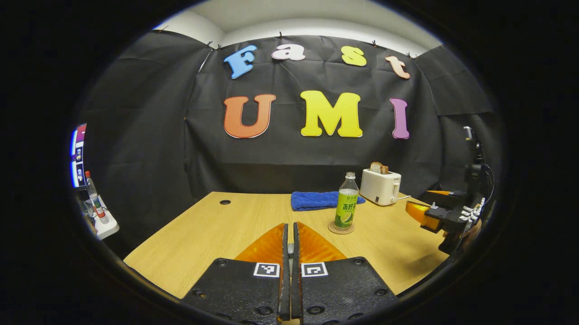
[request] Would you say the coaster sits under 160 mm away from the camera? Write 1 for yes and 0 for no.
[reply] 0
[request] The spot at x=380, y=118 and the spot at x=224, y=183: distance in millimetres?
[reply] 1003 mm
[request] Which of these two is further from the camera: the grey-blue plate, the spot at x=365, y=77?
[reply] I don't see any grey-blue plate in this image.
